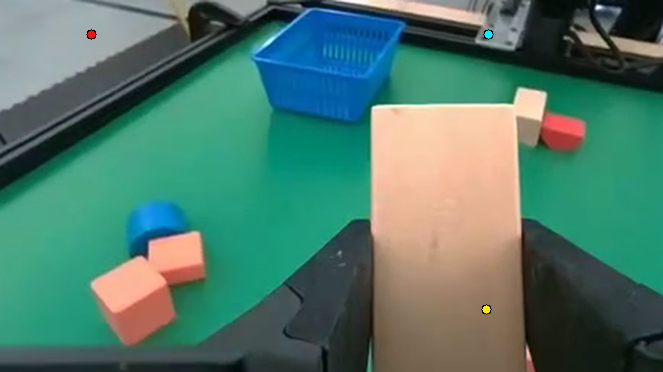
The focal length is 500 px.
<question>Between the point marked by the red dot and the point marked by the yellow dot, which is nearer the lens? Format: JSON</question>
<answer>{"result": "point marked by the yellow dot"}</answer>
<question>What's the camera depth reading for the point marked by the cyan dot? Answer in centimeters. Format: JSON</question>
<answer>{"result_cm": 59.1}</answer>
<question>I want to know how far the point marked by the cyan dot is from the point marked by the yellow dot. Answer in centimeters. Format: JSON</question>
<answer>{"result_cm": 56.6}</answer>
